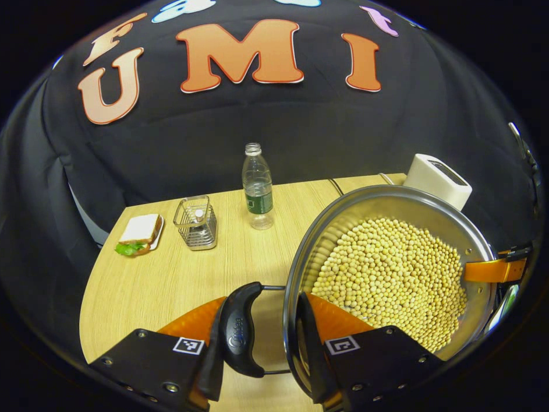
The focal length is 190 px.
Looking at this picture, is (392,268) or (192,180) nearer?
(392,268)

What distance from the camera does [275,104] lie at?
447 millimetres

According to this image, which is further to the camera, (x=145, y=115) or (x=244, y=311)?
(x=145, y=115)

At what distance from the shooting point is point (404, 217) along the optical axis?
0.21 metres

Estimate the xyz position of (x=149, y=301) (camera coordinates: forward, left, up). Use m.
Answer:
(0.276, 0.257, -0.228)

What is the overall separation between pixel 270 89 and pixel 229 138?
207mm

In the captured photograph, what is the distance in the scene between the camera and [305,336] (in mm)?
76

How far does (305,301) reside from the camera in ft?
0.38

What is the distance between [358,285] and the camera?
0.17 m

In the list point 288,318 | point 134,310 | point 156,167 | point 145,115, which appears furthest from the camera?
point 156,167

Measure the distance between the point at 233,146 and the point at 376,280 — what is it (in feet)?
1.74

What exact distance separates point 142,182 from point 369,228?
71.5 cm

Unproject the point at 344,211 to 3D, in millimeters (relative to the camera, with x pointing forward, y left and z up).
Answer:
(187, -75, -7)

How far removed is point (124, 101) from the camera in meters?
0.32

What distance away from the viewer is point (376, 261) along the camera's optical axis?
18.6 centimetres

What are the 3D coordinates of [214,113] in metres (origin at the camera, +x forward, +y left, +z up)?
(0.439, 0.161, 0.293)

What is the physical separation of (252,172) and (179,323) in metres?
0.30

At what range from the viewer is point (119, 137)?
40.0 cm

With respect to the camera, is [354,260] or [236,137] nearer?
[354,260]

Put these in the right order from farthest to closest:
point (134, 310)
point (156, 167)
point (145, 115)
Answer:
point (156, 167)
point (145, 115)
point (134, 310)

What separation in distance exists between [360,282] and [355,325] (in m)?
0.10

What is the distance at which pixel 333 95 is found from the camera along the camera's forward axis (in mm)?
431

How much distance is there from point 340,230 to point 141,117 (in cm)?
58.8
